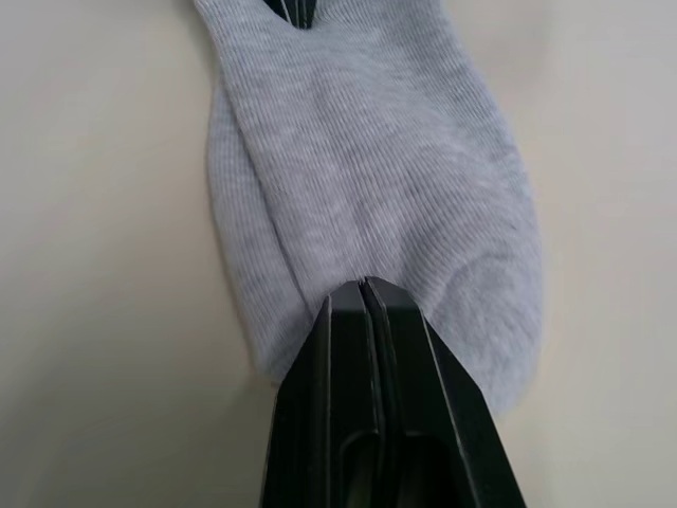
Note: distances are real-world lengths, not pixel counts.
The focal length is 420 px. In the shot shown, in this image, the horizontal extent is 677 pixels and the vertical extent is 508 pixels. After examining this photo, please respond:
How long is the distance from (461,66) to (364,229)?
5.7 centimetres

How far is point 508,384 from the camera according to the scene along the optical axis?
0.088 m

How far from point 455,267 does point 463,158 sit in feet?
0.091

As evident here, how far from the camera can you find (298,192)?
93 millimetres

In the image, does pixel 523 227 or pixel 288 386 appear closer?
pixel 288 386

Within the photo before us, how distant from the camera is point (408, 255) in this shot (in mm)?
98

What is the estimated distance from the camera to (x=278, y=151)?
93mm

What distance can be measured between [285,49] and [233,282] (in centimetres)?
6.3

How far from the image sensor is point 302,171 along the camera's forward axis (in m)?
0.093

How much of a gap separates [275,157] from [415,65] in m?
0.052

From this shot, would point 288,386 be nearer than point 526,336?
Yes

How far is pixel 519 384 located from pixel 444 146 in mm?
58

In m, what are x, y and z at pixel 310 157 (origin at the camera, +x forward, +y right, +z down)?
(0.095, -0.005, -0.022)

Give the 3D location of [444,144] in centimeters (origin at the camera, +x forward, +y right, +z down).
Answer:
(10.0, 2.8, -2.7)

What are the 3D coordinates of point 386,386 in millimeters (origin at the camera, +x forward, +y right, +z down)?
(60, 8, 19)

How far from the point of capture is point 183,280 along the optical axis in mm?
97

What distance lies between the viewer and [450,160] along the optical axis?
0.098 metres

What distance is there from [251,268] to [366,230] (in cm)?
2.9

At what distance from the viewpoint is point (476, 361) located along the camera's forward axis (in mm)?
88

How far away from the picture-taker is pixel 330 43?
0.114 meters
